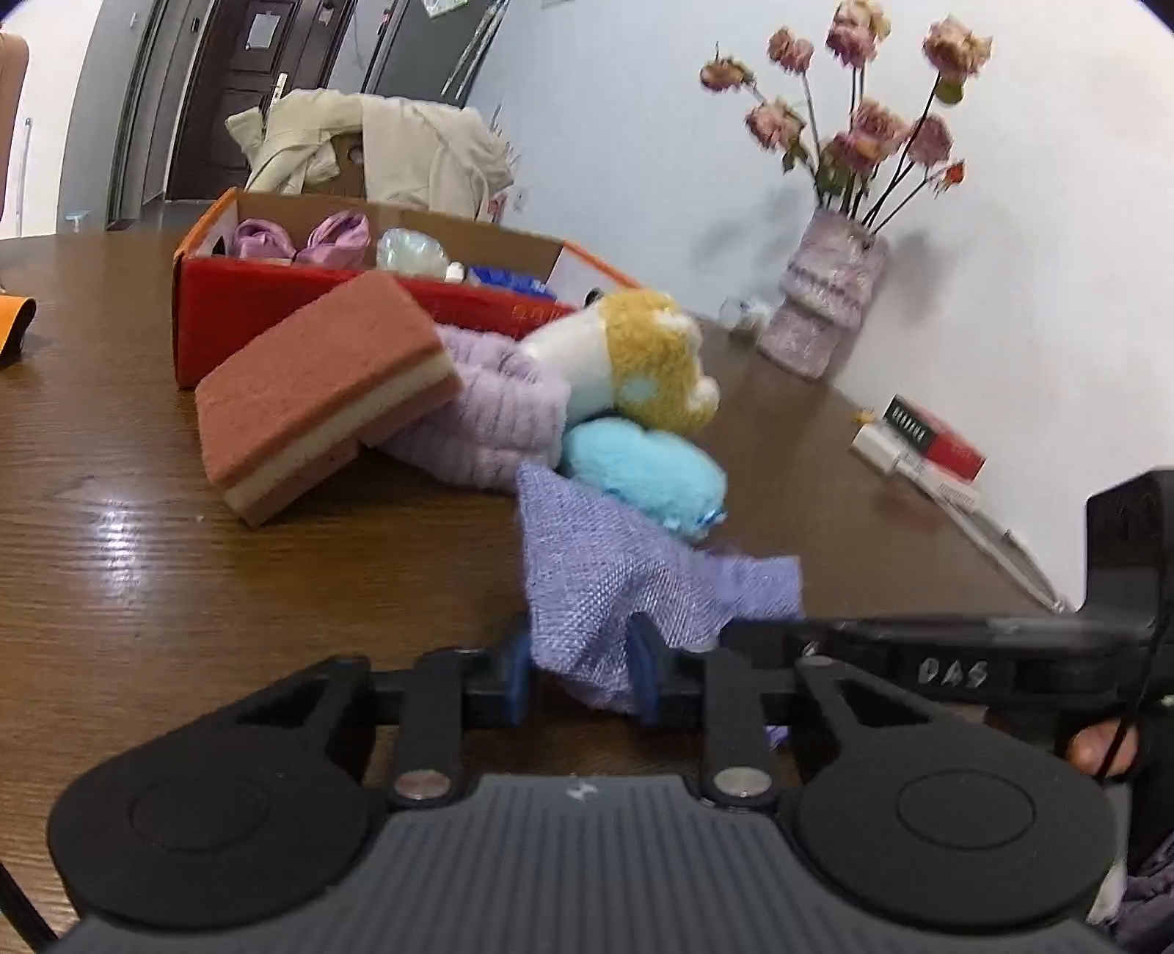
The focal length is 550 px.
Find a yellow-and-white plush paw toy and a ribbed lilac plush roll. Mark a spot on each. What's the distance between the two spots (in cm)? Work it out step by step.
Yellow-and-white plush paw toy: at (625, 352), depth ≈ 26.8 cm
Ribbed lilac plush roll: at (507, 419), depth ≈ 22.5 cm
Offset across the image ≈ 6.5 cm
Depth offset = 26.8 − 22.5 = 4.3 cm
Straight-line distance = √(offset across the image² + depth offset²) = √(6.5² + 4.3²) = 7.8 cm
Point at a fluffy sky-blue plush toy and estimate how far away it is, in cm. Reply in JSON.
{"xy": [654, 472], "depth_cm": 24.6}
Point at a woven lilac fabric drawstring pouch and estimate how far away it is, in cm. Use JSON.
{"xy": [654, 577], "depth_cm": 17.3}
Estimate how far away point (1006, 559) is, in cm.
46.3
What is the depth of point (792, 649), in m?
0.169
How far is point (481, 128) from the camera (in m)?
0.917
